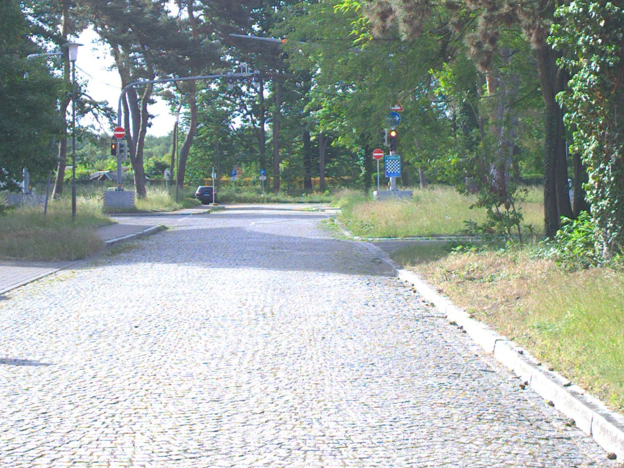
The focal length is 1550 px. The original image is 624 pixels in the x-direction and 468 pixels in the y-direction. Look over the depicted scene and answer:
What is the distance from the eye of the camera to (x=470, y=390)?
38.1 ft

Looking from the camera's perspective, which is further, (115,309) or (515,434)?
(115,309)

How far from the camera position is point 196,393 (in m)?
11.0

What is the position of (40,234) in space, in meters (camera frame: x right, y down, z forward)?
(-6.43, 0.00, 36.62)

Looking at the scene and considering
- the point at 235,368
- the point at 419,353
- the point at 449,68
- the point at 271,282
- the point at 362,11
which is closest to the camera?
the point at 235,368

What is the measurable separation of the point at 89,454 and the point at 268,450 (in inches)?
39.5

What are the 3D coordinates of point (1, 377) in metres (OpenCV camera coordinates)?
(-2.45, 1.12, 12.24)

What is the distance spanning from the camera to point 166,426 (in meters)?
9.65

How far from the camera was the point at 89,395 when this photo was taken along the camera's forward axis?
431 inches

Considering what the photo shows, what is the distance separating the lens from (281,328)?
15941 millimetres

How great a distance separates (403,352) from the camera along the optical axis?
1409 centimetres

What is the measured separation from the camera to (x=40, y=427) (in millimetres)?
9755

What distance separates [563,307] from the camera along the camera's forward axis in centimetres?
1469

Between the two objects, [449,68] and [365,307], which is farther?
[449,68]

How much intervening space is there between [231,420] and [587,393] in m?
2.61

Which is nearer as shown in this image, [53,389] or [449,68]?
[53,389]

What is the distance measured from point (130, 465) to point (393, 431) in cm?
199

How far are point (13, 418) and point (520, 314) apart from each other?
682cm

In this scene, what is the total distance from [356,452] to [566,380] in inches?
122

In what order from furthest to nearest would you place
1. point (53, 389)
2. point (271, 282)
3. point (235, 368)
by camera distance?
point (271, 282) → point (235, 368) → point (53, 389)

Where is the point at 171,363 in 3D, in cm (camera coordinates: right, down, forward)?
(-116, 106, 1286)

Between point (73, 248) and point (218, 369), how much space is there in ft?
65.2

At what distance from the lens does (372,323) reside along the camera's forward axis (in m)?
16.7
